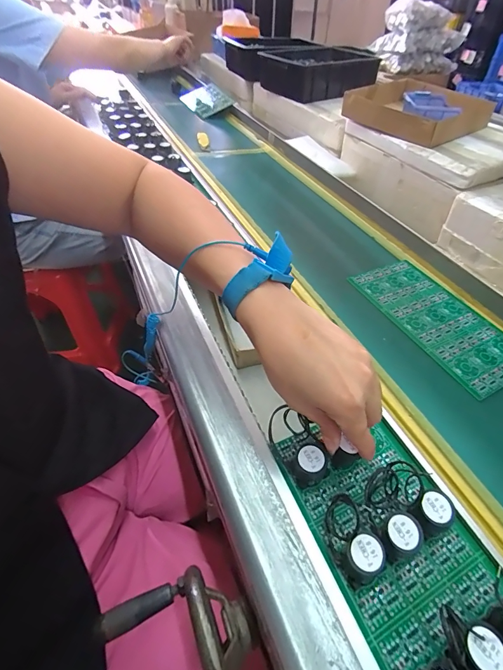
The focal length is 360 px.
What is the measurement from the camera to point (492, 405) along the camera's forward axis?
13.04 inches

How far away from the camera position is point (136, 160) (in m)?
0.322

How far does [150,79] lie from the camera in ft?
3.530

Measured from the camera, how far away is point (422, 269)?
0.474 meters

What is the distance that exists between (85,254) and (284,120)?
64.4 centimetres

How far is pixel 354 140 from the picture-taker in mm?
712

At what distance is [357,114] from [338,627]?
0.777 meters

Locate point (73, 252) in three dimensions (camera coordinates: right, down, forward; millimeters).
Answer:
(-447, -217, 943)

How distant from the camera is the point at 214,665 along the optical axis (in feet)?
0.822

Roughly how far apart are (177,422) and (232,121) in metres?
0.779

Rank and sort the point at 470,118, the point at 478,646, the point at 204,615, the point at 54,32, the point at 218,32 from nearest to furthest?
1. the point at 478,646
2. the point at 204,615
3. the point at 470,118
4. the point at 54,32
5. the point at 218,32

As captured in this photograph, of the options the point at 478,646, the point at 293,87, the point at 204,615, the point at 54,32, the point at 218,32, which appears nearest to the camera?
the point at 478,646

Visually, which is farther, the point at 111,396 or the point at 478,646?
the point at 111,396

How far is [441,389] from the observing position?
0.347 m

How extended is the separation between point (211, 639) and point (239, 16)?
5.627 ft

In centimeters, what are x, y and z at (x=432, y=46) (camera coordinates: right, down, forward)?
(92.5, -148.1, 163.9)

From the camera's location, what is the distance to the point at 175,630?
364mm

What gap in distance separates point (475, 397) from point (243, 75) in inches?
44.89

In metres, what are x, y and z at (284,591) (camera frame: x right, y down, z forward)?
(0.022, 0.159, 0.245)

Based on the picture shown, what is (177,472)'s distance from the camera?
46.8cm

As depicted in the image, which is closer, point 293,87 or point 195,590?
point 195,590

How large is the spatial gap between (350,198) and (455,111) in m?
0.251

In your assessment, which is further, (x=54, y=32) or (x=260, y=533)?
(x=54, y=32)
